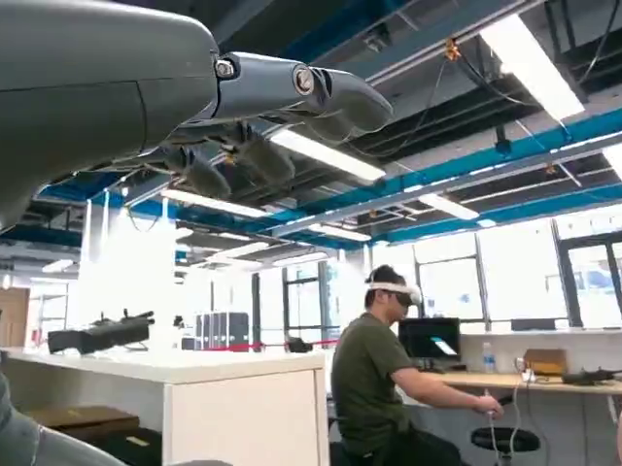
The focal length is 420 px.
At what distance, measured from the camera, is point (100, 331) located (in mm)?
730

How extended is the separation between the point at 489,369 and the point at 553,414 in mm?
419

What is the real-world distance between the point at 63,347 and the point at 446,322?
230.2cm

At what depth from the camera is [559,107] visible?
291.5 cm

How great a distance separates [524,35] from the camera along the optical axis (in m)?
2.285

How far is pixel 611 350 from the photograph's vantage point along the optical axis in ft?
6.946

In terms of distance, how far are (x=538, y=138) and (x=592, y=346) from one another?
7.648 feet

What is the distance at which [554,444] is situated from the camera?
2.053 meters

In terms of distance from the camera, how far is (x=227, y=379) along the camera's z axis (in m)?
0.416

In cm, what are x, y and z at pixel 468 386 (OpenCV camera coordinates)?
(83.1, 81.7, 225.8)

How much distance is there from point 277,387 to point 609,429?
6.997 feet

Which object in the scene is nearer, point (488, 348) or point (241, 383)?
point (241, 383)

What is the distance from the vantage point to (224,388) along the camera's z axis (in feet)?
1.347

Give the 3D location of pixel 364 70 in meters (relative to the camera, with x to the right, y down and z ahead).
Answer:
(0.328, -1.008, 2.609)

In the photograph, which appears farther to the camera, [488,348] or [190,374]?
[488,348]

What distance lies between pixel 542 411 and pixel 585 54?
225.5 centimetres

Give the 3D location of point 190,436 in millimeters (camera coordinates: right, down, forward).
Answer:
(-113, 190, 378)

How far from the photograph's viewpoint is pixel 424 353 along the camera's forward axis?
2589mm

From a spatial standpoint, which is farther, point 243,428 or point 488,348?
point 488,348

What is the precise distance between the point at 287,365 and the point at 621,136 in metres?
4.037

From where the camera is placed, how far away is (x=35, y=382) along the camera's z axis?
1261 mm
